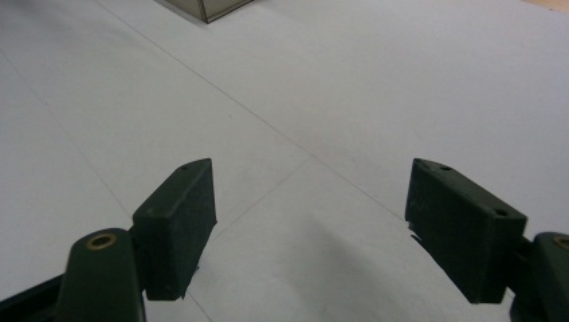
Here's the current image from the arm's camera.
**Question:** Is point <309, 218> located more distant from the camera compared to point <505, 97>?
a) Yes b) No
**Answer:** b

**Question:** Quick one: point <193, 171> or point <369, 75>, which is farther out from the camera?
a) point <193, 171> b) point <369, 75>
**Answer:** b

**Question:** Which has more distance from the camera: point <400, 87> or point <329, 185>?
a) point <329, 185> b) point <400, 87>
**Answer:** b

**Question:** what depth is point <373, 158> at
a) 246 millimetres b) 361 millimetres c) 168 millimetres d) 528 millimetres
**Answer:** c

